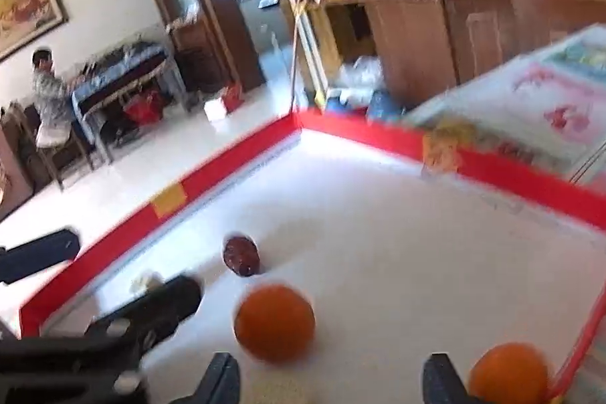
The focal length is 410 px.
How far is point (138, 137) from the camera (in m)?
3.432
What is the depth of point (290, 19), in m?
1.929
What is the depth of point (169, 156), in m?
2.734
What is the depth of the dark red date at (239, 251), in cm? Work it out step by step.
Real span ≈ 2.5 cm
Endpoints: (235, 233), (246, 278)
Span in the image = sqrt((246 - 235)^2 + (278 - 233)^2) = 46 px
Distance from the camera = focal length * real span / span in the image = 410 * 2.5 / 46 = 22.3 cm
